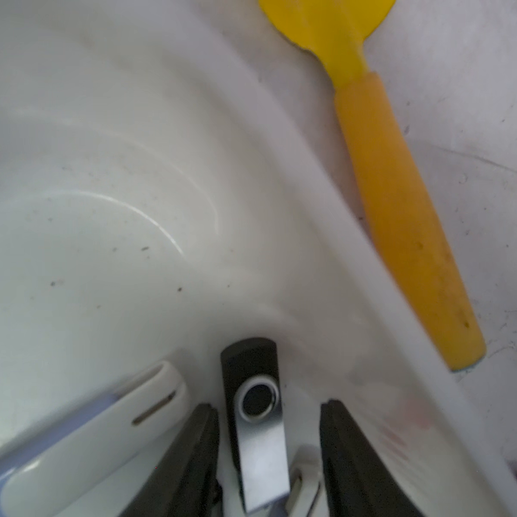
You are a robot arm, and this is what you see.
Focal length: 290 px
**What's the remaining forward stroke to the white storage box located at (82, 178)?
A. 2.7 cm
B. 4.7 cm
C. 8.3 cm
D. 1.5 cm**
D. 1.5 cm

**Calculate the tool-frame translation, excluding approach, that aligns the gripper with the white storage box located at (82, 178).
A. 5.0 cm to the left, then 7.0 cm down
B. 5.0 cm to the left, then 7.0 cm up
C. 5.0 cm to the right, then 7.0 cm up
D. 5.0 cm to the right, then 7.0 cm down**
B. 5.0 cm to the left, then 7.0 cm up

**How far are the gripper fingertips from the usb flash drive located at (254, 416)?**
0.5 cm.

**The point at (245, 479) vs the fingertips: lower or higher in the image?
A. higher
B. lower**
B. lower

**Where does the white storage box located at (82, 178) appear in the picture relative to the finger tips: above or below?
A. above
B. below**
A. above

